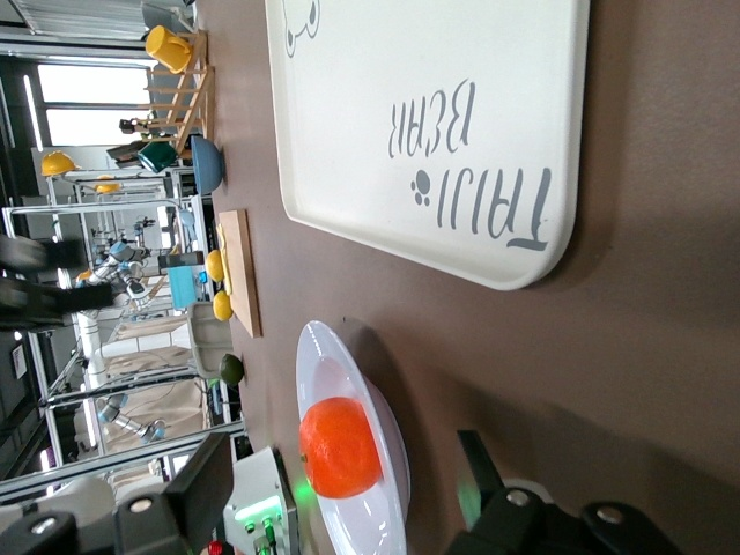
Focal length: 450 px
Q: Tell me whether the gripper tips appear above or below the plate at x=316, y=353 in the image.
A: below
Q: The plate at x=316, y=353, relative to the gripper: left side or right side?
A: left
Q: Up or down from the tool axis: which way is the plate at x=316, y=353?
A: down
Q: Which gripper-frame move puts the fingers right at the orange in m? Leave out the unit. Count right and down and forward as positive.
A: (-0.012, 0.078, 0.146)
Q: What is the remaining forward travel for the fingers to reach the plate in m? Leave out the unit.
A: 0.222
